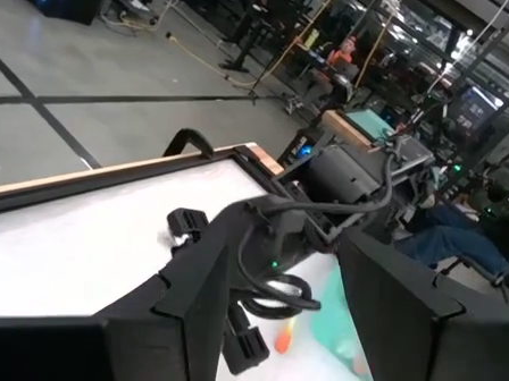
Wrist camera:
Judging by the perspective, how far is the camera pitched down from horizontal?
27°.
